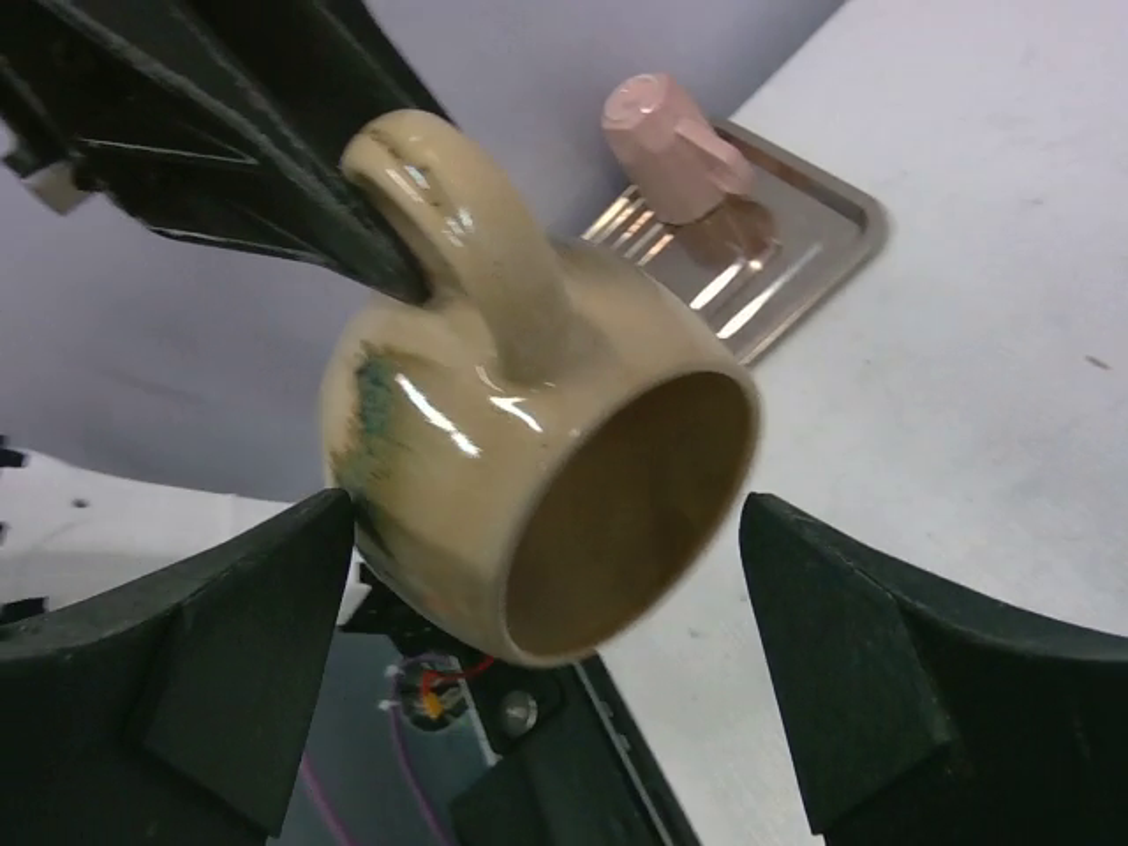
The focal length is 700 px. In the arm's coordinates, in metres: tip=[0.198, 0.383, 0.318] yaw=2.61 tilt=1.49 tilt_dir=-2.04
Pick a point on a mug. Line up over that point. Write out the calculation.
Mug: at (464, 464)
Where the gripper would land: (546, 507)
Error right in the image ~ -0.003 m
Error up in the image ~ 0.001 m
Image right, in the arm's axes = (cos(yaw), sin(yaw)) = (cos(2.61), sin(2.61)) = (-0.862, 0.507)
Image up, in the arm's axes = (-sin(yaw), cos(yaw)) = (-0.507, -0.862)
Move = error right * image right + error up * image up = -0.003 * (-0.862, 0.507) + 0.001 * (-0.507, -0.862) = (0.002, -0.002) m
New position = tip + move = (0.198, 0.383) + (0.002, -0.002) = (0.200, 0.381) m
Length of the move = sqrt(0.002**2 + (-0.002)**2) = 0.003 m
Lined up before the move (within 0.02 m)? 0.003 < 0.02, so yes
